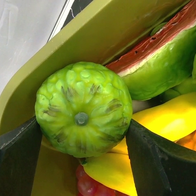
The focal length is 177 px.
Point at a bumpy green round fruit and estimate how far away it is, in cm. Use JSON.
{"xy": [84, 107], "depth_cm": 11.5}
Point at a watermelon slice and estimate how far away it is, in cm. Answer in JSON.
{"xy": [161, 61], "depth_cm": 13.9}
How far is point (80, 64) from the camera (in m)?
0.125
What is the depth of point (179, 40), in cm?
13.5
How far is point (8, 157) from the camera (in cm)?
8.6
